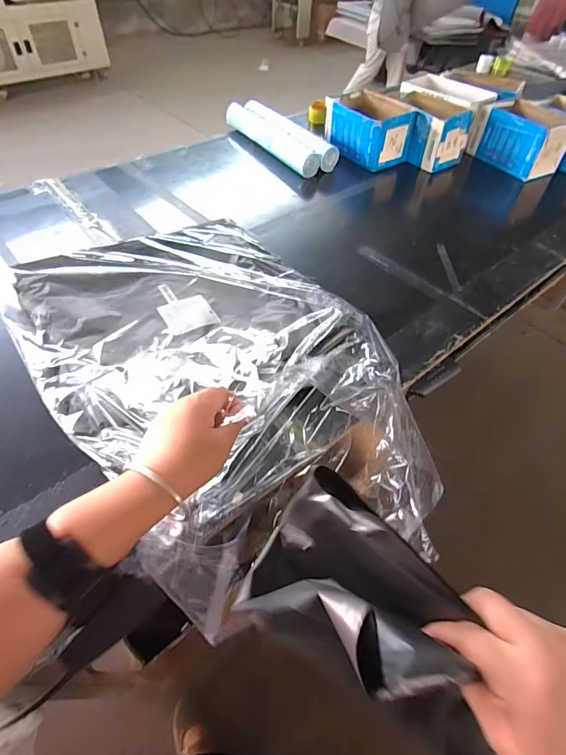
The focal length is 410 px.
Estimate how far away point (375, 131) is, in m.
1.39
